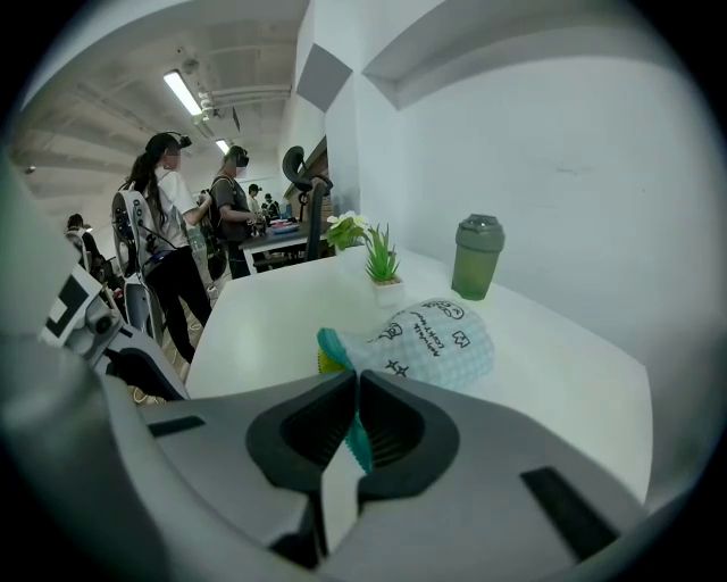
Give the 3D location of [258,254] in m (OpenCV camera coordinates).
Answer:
(-0.767, -0.250, 1.141)

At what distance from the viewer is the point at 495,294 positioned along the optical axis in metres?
0.312

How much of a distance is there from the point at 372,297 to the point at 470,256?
0.642ft

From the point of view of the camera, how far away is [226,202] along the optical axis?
1064 millimetres

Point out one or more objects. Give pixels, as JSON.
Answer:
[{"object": "teal strip", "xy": [356, 441]}]

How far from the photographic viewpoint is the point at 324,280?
0.409 metres

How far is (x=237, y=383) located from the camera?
16.3 cm

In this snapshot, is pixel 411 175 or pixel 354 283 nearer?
pixel 354 283

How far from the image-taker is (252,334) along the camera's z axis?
0.791 ft

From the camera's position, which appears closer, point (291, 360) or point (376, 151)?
point (291, 360)

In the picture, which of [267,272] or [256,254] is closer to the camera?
[267,272]

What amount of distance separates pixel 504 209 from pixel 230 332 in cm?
66.2

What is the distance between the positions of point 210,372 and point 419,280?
422 mm

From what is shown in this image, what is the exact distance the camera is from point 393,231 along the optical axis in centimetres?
73.6

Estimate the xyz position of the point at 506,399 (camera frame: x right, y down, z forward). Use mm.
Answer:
(151, 118, 130)

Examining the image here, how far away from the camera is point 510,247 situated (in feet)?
1.184

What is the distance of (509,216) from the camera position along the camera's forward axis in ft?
1.121

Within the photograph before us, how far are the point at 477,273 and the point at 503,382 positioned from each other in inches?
7.38
